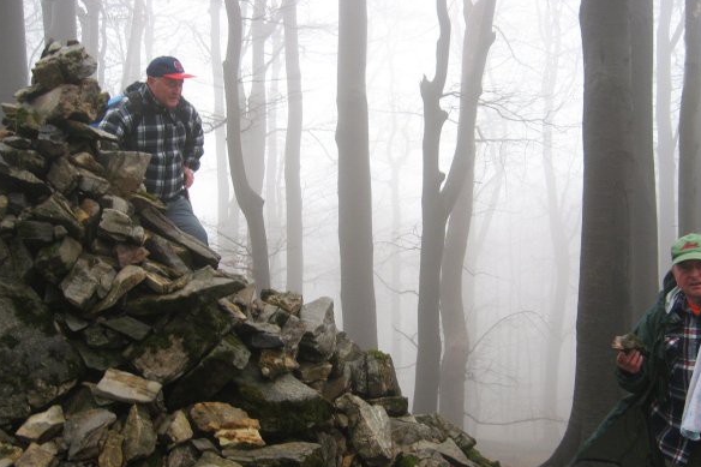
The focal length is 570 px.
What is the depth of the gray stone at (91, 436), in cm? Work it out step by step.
Opposite edges: (101, 408), (69, 459)
True size ≈ 34.0 cm
Size in pixels = √((101 − 69)² + (459 − 408)²) = 60 px
Depth = focal length × true size ÷ size in pixels = 570 × 34.0 ÷ 60 = 323.0 cm
